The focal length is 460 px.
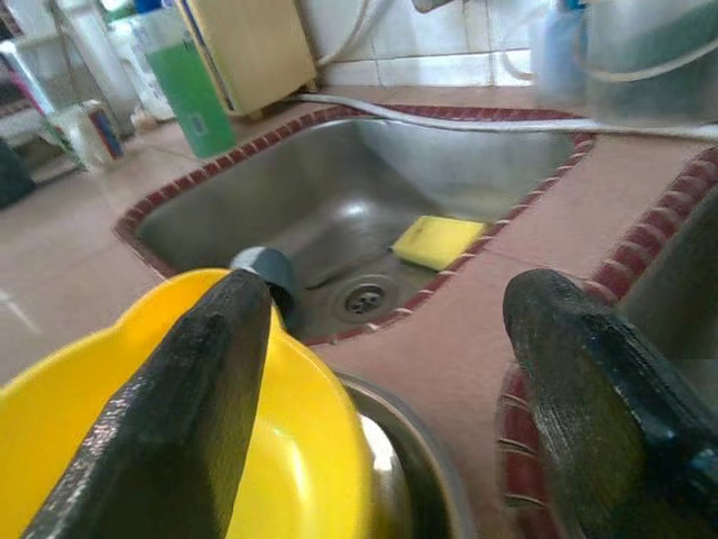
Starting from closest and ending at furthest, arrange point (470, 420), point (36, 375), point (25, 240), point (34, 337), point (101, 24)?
point (36, 375) → point (470, 420) → point (34, 337) → point (25, 240) → point (101, 24)

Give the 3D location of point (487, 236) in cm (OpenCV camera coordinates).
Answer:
(7.9, -1.7, 27.9)

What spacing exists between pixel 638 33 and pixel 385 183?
356 millimetres

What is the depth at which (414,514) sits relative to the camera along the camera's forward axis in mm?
140

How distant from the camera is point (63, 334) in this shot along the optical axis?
31.9 centimetres

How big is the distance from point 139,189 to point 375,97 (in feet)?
1.077

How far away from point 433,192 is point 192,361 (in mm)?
509

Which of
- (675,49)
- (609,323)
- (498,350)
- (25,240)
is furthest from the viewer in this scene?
(25,240)

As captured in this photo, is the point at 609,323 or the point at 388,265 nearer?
the point at 609,323

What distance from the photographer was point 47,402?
0.434 feet

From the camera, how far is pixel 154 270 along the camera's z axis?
14.33 inches

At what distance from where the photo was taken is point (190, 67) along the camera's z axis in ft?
1.766

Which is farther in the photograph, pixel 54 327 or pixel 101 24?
pixel 101 24

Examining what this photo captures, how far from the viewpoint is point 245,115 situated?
2.083ft

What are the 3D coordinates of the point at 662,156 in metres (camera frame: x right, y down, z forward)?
(0.197, -0.070, 0.293)

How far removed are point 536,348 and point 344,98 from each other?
22.26 inches

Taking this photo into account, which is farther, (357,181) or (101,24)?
(101,24)

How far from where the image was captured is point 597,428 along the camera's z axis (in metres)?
0.068

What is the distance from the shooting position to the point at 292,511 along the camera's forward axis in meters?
0.135

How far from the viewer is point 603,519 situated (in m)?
0.069

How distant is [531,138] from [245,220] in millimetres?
366

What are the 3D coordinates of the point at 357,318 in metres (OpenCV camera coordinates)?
(-0.003, 0.060, 0.504)

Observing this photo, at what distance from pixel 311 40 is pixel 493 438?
68.3 cm
